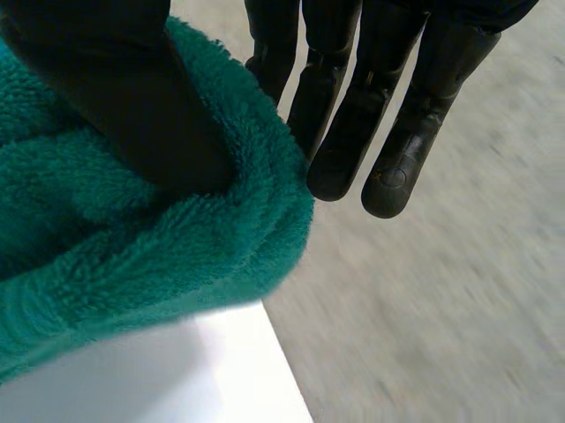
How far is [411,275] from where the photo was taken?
46.1 centimetres

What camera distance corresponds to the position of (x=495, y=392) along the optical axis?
1.294ft

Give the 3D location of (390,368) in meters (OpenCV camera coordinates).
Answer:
(0.144, 0.207, 0.446)

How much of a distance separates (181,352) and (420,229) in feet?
1.097

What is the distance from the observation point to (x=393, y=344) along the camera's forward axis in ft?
1.481

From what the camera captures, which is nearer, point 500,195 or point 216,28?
point 500,195

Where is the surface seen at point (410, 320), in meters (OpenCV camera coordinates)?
(0.170, 0.145, 0.449)

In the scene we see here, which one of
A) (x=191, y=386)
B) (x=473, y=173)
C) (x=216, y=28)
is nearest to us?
(x=191, y=386)

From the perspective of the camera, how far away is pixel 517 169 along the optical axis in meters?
0.436

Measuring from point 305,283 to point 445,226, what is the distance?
21.0 centimetres

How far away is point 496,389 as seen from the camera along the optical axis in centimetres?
39.5

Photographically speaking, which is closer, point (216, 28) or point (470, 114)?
point (470, 114)

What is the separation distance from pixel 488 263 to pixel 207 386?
1.169 ft

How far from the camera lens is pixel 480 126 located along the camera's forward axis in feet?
1.527

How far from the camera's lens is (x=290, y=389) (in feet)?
1.542

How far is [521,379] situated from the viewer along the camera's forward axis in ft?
1.272

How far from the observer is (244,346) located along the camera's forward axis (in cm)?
43.0

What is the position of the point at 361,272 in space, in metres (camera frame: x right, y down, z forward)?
(0.116, 0.090, 0.490)

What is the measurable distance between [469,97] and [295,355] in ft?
1.446

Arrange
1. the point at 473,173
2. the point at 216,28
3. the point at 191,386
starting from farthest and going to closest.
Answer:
the point at 216,28, the point at 473,173, the point at 191,386

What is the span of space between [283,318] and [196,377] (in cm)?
20.9

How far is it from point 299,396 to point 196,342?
0.668 ft

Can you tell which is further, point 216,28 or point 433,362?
point 216,28
